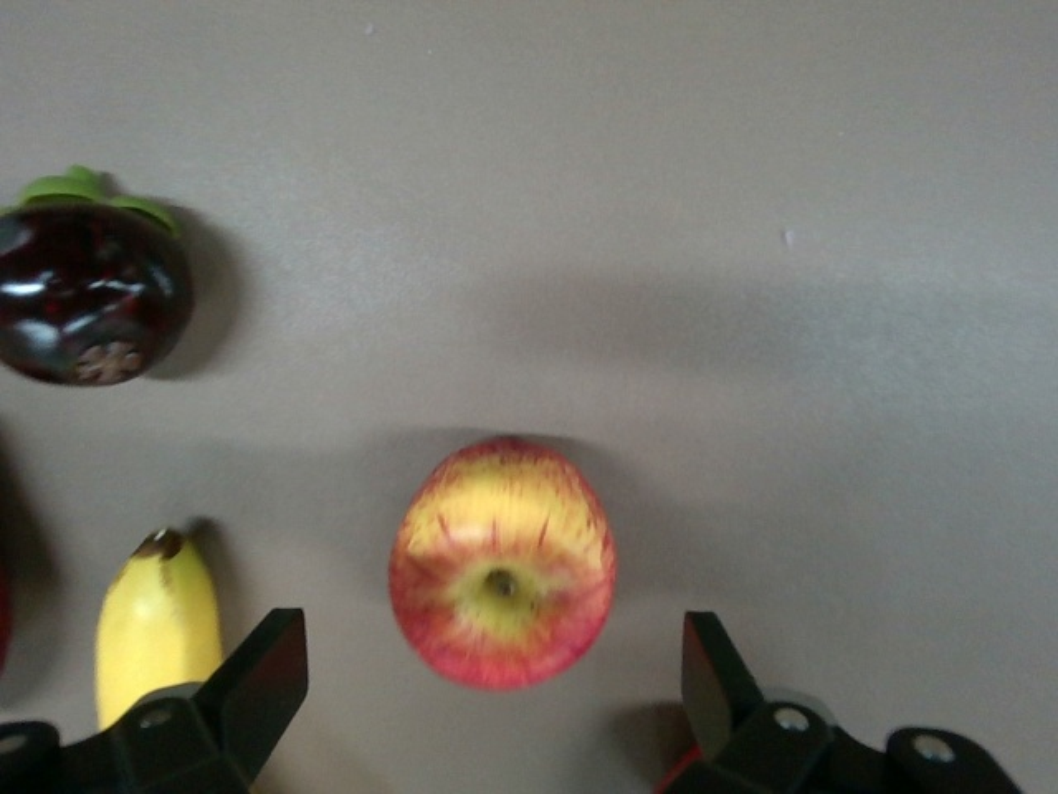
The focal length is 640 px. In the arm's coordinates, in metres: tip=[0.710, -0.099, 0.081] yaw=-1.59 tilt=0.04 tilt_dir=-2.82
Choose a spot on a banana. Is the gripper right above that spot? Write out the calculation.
Banana: pixel (157, 621)
Going straight down, the gripper lands at: (497, 608)
Offset right in the image ≈ -0.119 m
Offset up in the image ≈ -0.017 m
Image right, in the arm's axes = (cos(yaw), sin(yaw)) = (cos(-1.59), sin(-1.59)) = (-0.019, -1.000)
Image up, in the arm's axes = (-sin(yaw), cos(yaw)) = (1.000, -0.019)
Move = offset right × image right + offset up × image up = -0.119 × (-0.019, -1.000) + (-0.017) × (1.000, -0.019) = (-0.015, 0.119) m
New position = tip + move = (0.710, -0.099) + (-0.015, 0.119) = (0.695, 0.020) m
Distance to move = √((-0.015)² + 0.119²) = 0.120 m
Lined up (within 0.02 m)? 0.120 ≥ 0.02, so no
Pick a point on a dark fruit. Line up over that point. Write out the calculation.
Dark fruit: pixel (91, 298)
Going straight down, the gripper lands at: (497, 608)
Offset right in the image ≈ -0.116 m
Offset up in the image ≈ 0.092 m
Image right, in the arm's axes = (cos(yaw), sin(yaw)) = (cos(-1.59), sin(-1.59)) = (-0.019, -1.000)
Image up, in the arm's axes = (-sin(yaw), cos(yaw)) = (1.000, -0.019)
Move = offset right × image right + offset up × image up = -0.116 × (-0.019, -1.000) + 0.092 × (1.000, -0.019) = (0.094, 0.114) m
New position = tip + move = (0.710, -0.099) + (0.094, 0.114) = (0.804, 0.015) m
Distance to move = √(0.094² + 0.114²) = 0.148 m
Lined up before moving (within 0.02 m)? 0.148 ≥ 0.02, so no
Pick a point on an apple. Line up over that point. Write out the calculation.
Apple: pixel (505, 564)
Going straight down, the gripper lands at: (497, 608)
Offset right in the image ≈ 0.003 m
Offset up in the image ≈ 0.014 m
Image right, in the arm's axes = (cos(yaw), sin(yaw)) = (cos(-1.59), sin(-1.59)) = (-0.019, -1.000)
Image up, in the arm's axes = (-sin(yaw), cos(yaw)) = (1.000, -0.019)
Move = offset right × image right + offset up × image up = 0.003 × (-0.019, -1.000) + 0.014 × (1.000, -0.019) = (0.014, -0.003) m
New position = tip + move = (0.710, -0.099) + (0.014, -0.003) = (0.724, -0.102) m
Distance to move = √(0.014² + (-0.003)²) = 0.014 m
Lined up before moving (within 0.02 m)? 0.014 < 0.02, so yes
